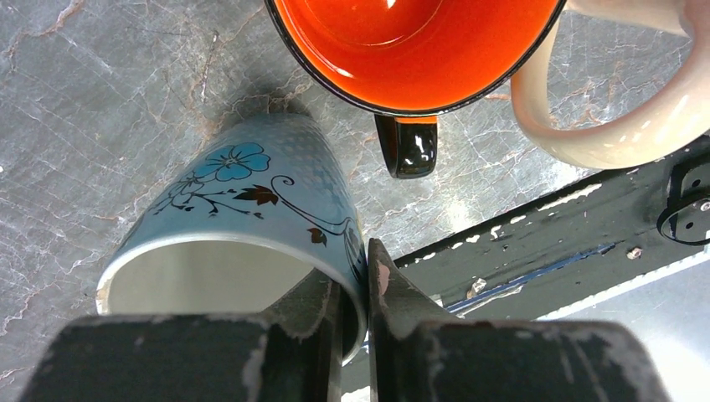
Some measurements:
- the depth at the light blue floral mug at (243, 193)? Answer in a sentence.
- The depth is 10.4 centimetres.
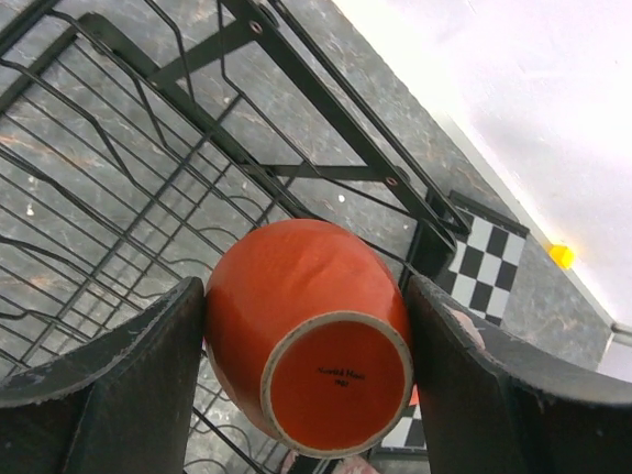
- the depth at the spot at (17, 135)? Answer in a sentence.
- The depth is 34.9 centimetres.
